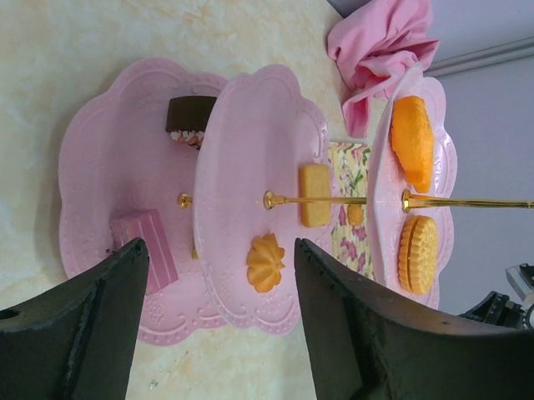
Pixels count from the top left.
Q: After a pan to centre the yellow snack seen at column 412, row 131 that goes twice as far as needed, on which side of centre does the yellow snack end up, right or left?
[A] left
[B] right
A: [A]
Q: Which word, right or left, makes 'the yellow snack is not to the ___ of the gripper' true from the camera's view?
[A] left
[B] right
A: [A]
